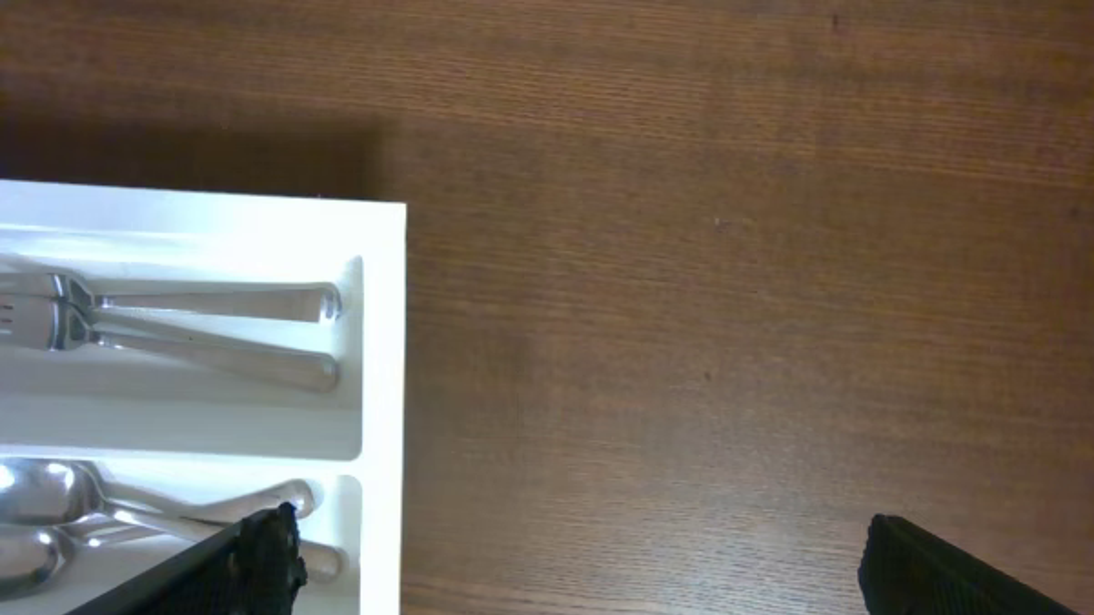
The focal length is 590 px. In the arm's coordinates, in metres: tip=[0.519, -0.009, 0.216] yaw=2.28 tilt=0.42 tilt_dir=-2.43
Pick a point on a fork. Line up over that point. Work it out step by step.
Fork: pixel (42, 324)
Spot straight below the gripper: (579, 389)
Offset right in the image ≈ -0.272 m
Offset up in the image ≈ 0.033 m
Image right, in the arm's axes = (cos(yaw), sin(yaw)) = (cos(2.28), sin(2.28)) = (-0.651, 0.759)
Image up, in the arm's axes = (-sin(yaw), cos(yaw)) = (-0.759, -0.651)
Move = offset right * image right + offset up * image up = -0.272 * (-0.651, 0.759) + 0.033 * (-0.759, -0.651) = (0.152, -0.228) m
Goal = tip + move = (0.519, -0.009) + (0.152, -0.228) = (0.671, -0.237) m
Distance to move = sqrt(0.152^2 + (-0.228)^2) = 0.274 m
Lined up before moving (within 0.02 m)? 0.274 >= 0.02, so no
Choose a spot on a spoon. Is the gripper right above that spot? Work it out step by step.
Spoon: pixel (33, 554)
Spot straight below the gripper: (579, 389)
Offset right in the image ≈ -0.281 m
Offset up in the image ≈ -0.086 m
Image right, in the arm's axes = (cos(yaw), sin(yaw)) = (cos(2.28), sin(2.28)) = (-0.651, 0.759)
Image up, in the arm's axes = (-sin(yaw), cos(yaw)) = (-0.759, -0.651)
Move = offset right * image right + offset up * image up = -0.281 * (-0.651, 0.759) + (-0.086) * (-0.759, -0.651) = (0.248, -0.157) m
Goal = tip + move = (0.519, -0.009) + (0.248, -0.157) = (0.767, -0.166) m
Distance to move = sqrt(0.248^2 + (-0.157)^2) = 0.294 m
Lined up (within 0.02 m)? 0.294 >= 0.02, so no
